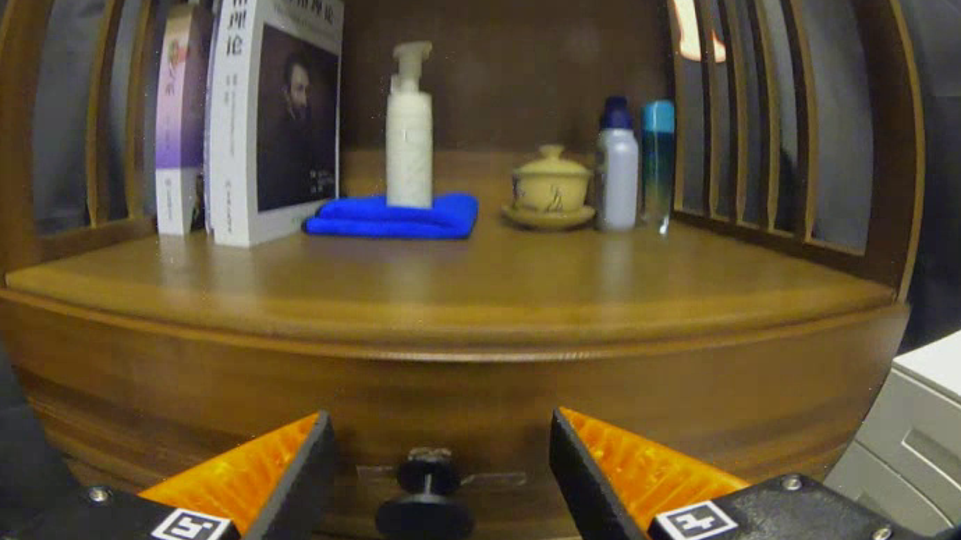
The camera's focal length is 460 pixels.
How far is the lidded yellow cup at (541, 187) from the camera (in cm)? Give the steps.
True size ~ 7.2 cm
Opposite edges: (511, 187), (591, 187)
Size in the image = 591 - 511 = 80 px
Distance = focal length * true size / size in the image = 460 * 7.2 / 80 = 41.4 cm
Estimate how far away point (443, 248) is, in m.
0.324
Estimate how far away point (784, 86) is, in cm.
27.8
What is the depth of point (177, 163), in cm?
34.3
